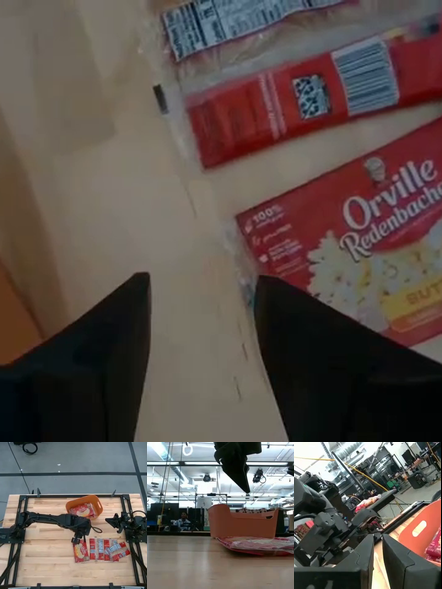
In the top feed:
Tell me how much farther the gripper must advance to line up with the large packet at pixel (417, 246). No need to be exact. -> 10 centimeters
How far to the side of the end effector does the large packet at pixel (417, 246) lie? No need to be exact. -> right by 12 centimeters
